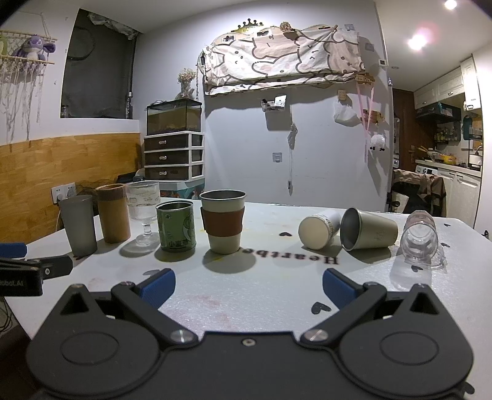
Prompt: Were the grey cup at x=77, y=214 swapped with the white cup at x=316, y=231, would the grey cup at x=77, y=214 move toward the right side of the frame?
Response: yes

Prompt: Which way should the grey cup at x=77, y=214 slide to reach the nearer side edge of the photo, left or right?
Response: left

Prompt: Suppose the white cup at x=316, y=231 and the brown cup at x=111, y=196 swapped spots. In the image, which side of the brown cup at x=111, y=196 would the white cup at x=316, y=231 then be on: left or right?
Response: left

